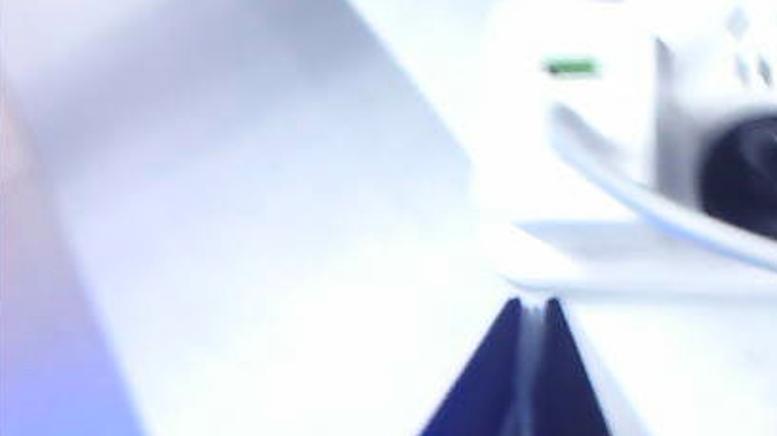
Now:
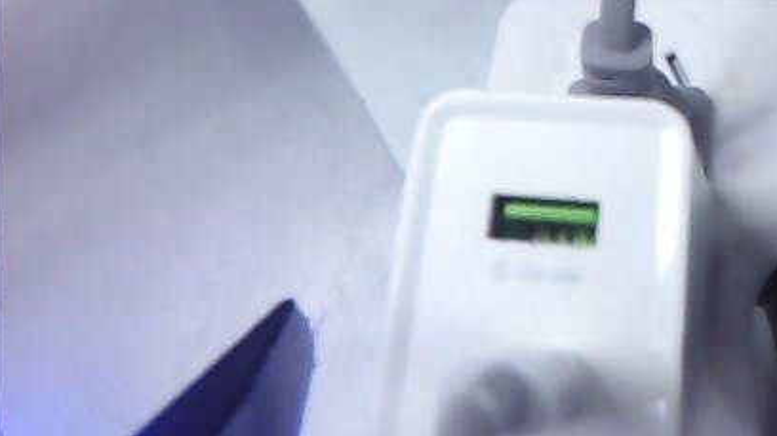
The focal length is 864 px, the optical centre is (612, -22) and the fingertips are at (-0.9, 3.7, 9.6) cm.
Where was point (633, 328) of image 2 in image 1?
[625, 111]
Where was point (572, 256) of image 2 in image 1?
[588, 82]
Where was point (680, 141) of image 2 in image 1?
[644, 27]
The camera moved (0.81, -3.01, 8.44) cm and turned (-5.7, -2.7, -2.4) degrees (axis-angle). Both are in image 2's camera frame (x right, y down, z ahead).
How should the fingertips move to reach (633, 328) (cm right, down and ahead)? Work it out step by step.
In image 1: (625, 111)
Lens distortion: small
Corrected for the turn = (625, 111) rotated by (5.7, 2.7, 2.4) degrees = (662, 25)
Shift in y = 25 − 328 = -303 px
Pixels from centre = 25 − (-22) = 47 px
Depth = (focal length × move down − pixels from centre × move ahead) ÷ shift = (864 × (-3.01) − 47 × 8.44) ÷ (-303) = (-2600.64 − 396.68) ÷ (-303) = -2997.32 ÷ (-303) = 9.9 cm
Right of the camera = (x − centre x) × depth ÷ focal length = (633 − 612) × 9.9 ÷ 864 = 0.2 cm
Down from the camera = (y − centre y) × depth ÷ focal length = (328 − (-22)) × 9.9 ÷ 864 = 4.0 cm
Offset = (right, down, depth) − fingertips = (0.2, 4.0, 9.9) − (-0.9, 3.7, 9.6) = (1.1, 0.3, 0.3) cm
Between the fingers? yes
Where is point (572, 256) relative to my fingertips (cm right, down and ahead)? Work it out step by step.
In image 1: (588, 82)
Lens distortion: small
Corrected for the turn = (588, 82) rotated by (5.7, 2.7, 2.4) degrees = (626, -5)
Shift in y = -5 − 256 = -261 px
Pixels from centre = -5 − (-22) = 17 px
Depth = (focal length × move down − pixels from centre × move ahead) ÷ shift = (864 × (-3.01) − 17 × 8.44) ÷ (-261) = (-2600.64 − 143.48) ÷ (-261) = -2744.12 ÷ (-261) = 10.5 cm
Right of the camera = (x − centre x) × depth ÷ focal length = (572 − 612) × 10.5 ÷ 864 = -0.5 cm
Down from the camera = (y − centre y) × depth ÷ focal length = (256 − (-22)) × 10.5 ÷ 864 = 3.4 cm
Offset = (right, down, depth) − fingertips = (-0.5, 3.4, 10.5) − (-0.9, 3.7, 9.6) = (0.4, -0.3, 0.9) cm
Between the fingers? maybe
